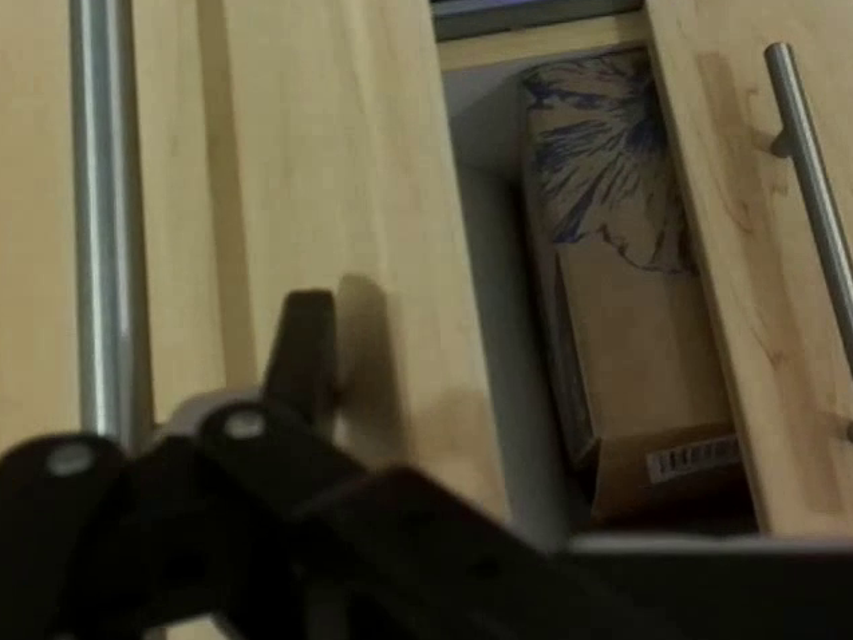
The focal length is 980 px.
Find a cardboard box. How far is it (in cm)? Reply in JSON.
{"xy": [642, 327], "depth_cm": 45.0}
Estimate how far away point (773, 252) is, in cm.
43.6
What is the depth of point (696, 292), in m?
0.451
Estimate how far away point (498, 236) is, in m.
0.595
